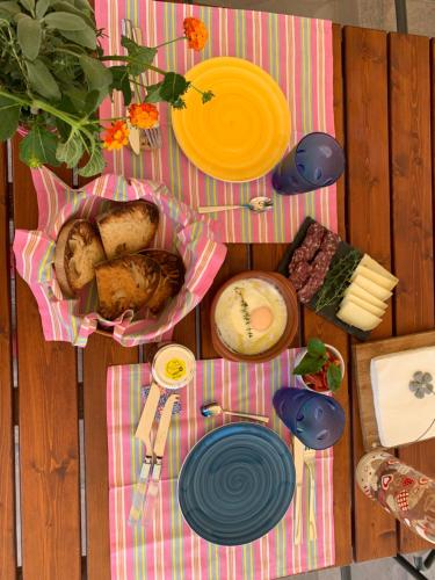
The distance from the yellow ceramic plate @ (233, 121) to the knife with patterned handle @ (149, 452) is 0.7 meters.
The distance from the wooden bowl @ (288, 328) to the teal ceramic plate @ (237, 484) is 0.3 meters.
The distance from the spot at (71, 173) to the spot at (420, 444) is 0.9 meters.
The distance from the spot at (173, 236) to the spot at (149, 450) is 0.4 meters.
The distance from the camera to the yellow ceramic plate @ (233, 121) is 1.6 meters.
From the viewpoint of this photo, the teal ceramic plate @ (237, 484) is 1.6 meters away.
